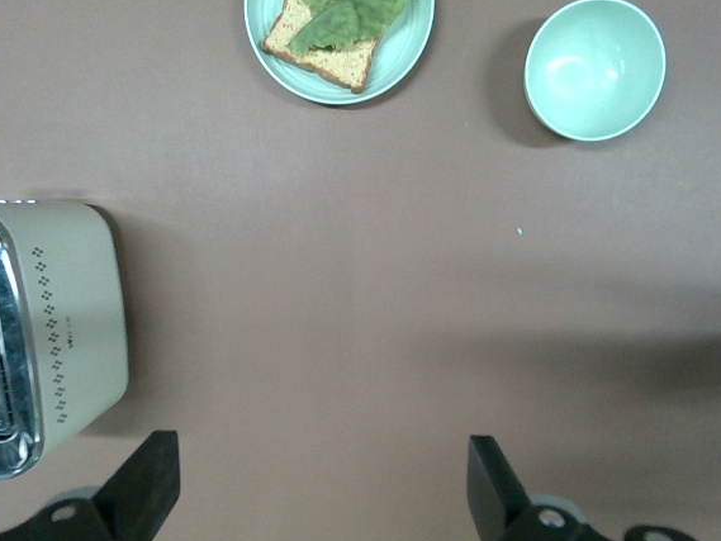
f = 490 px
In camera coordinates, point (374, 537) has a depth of 24.4 in.
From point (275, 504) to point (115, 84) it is 21.3 in.
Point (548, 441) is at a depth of 23.3 in.
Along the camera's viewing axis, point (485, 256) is 22.1 in out.
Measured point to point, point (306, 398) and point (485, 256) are 10.8 in apart.
